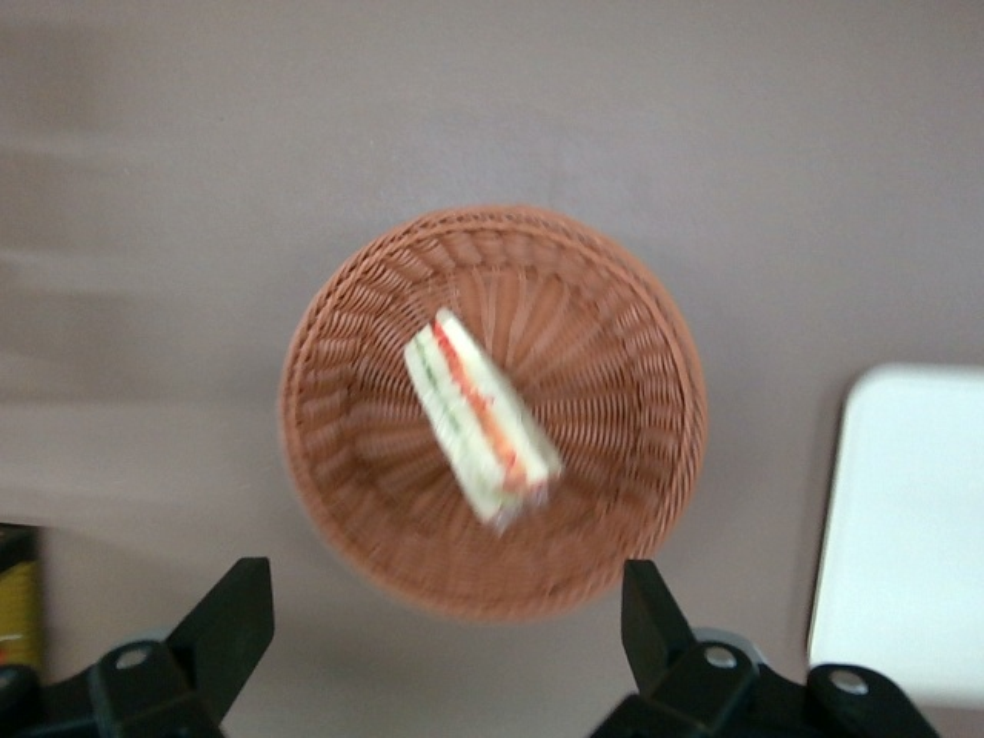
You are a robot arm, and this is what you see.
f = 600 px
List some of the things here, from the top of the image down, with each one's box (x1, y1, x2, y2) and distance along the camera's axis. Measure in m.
1. brown wicker basket: [281, 206, 706, 621]; 0.437 m
2. wrapped sandwich: [404, 309, 563, 530]; 0.348 m
3. white plastic tray: [809, 364, 984, 706]; 0.481 m

